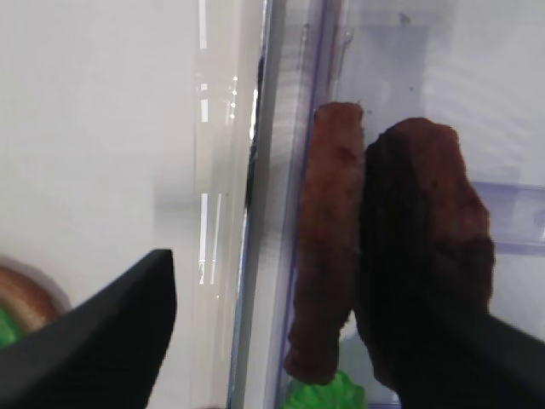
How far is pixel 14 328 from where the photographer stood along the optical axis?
0.177 meters

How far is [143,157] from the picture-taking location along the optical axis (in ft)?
0.606

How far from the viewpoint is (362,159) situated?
11.3 cm

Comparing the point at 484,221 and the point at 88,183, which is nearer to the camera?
the point at 484,221

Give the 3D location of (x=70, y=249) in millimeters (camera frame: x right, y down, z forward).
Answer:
(-95, 27, 193)

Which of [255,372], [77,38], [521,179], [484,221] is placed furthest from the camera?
[255,372]

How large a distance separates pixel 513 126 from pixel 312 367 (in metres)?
0.145

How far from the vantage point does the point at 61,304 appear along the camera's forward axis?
199 mm

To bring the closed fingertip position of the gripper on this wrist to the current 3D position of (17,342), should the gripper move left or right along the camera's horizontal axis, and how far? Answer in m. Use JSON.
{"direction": "left", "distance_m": 0.044}

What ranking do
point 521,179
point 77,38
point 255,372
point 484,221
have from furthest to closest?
point 255,372 > point 521,179 > point 77,38 > point 484,221

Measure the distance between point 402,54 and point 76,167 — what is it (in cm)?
15.1

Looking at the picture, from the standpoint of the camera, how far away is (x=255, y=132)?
0.185 m

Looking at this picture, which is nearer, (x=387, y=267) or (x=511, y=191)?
(x=387, y=267)

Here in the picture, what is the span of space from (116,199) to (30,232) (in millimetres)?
42

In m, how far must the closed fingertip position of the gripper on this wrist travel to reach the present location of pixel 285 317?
0.099

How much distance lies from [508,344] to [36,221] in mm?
189

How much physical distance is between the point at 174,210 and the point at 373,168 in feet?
0.303

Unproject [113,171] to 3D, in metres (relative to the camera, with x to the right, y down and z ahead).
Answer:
(-0.072, -0.009, 0.186)

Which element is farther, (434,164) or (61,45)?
(61,45)

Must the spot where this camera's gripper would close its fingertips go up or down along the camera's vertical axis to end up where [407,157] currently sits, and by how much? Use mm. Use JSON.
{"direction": "up", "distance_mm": 35}

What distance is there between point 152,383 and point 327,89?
0.134m

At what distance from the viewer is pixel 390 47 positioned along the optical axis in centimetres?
18.0

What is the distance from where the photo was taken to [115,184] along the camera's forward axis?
0.614ft

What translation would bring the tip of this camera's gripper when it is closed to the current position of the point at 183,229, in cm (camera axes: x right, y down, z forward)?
(-4.2, -0.7, 7.2)

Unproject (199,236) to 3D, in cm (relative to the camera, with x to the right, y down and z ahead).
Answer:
(-3.5, 2.1, 19.6)

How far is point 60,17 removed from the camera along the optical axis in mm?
169

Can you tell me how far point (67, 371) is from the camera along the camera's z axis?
0.204 ft
